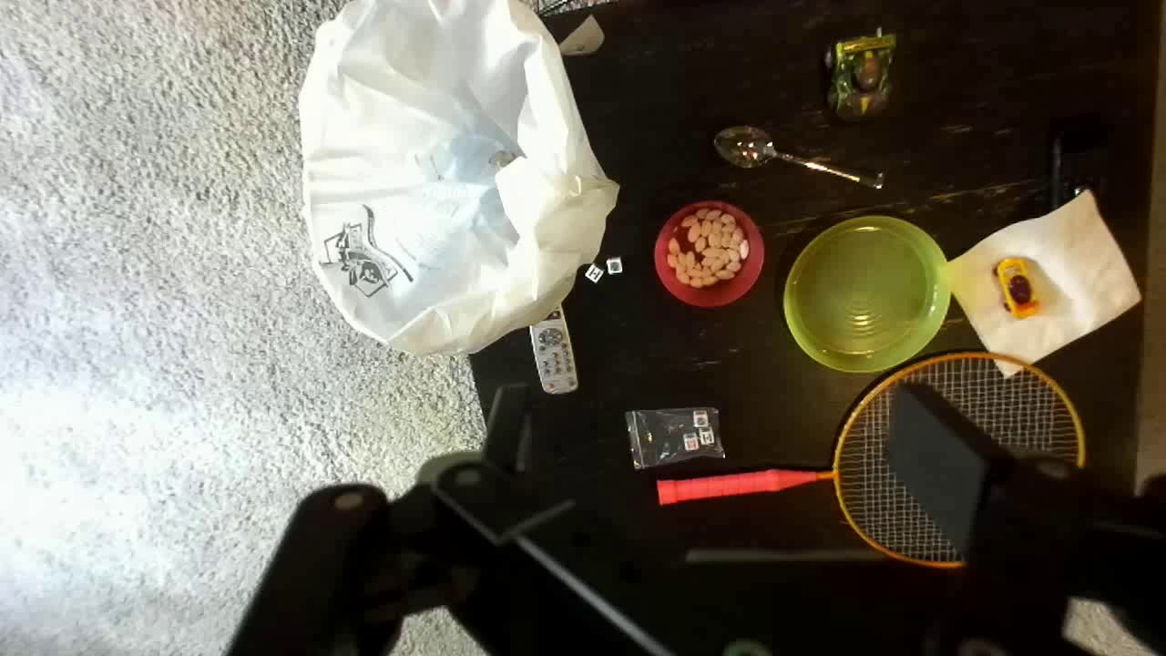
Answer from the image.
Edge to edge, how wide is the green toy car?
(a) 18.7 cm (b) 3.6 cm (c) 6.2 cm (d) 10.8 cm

(c)

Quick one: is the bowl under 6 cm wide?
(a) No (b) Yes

(a)

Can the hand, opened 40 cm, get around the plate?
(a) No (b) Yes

(b)

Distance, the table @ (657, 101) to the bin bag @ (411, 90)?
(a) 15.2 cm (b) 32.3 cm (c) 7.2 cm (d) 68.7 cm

(b)

